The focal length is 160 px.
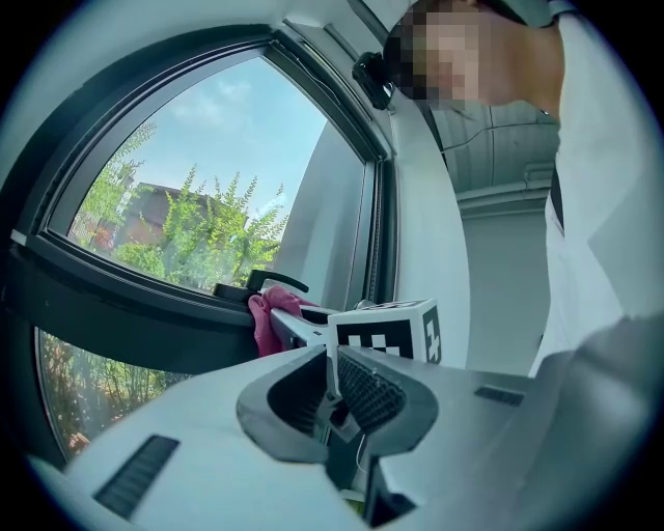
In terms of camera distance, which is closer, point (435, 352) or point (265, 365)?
point (265, 365)

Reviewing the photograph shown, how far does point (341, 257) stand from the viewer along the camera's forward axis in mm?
594

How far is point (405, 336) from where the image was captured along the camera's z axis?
8.4cm

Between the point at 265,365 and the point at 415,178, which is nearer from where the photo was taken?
the point at 265,365

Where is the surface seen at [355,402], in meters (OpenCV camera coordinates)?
(0.017, 0.088, 0.081)

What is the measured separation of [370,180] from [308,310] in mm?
631

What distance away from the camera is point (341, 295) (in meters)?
0.530

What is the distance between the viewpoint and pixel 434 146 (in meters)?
0.533

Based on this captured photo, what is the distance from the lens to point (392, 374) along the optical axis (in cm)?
6.4

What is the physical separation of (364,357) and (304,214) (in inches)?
43.81

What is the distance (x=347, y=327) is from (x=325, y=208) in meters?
0.892

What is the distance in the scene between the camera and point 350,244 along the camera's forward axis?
0.589 metres

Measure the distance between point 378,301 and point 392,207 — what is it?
36.1 cm

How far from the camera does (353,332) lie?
0.099 m

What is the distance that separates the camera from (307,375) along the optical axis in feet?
0.270

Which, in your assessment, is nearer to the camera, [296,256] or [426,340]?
[426,340]

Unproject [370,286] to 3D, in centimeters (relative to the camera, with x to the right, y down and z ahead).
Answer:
(12.9, 6.0, 47.5)

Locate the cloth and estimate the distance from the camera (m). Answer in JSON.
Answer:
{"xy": [264, 316], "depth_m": 0.195}
